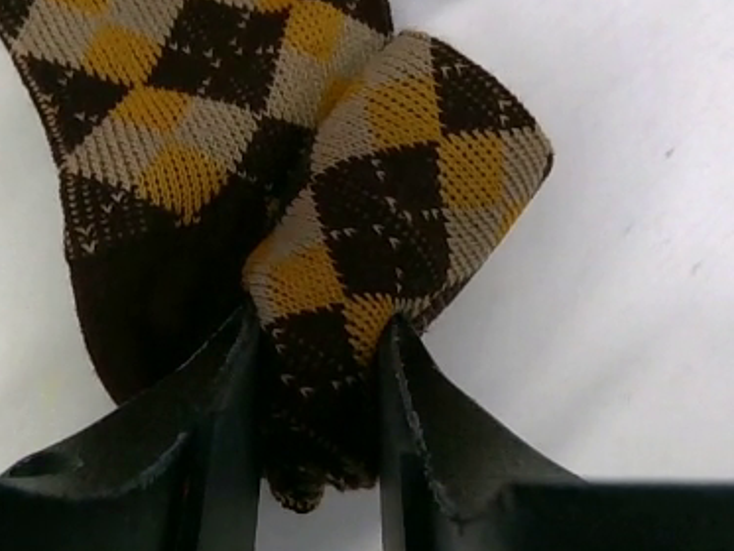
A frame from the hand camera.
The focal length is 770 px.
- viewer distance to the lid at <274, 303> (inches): No lid in this image.
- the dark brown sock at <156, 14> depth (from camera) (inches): 5.8
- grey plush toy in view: No.
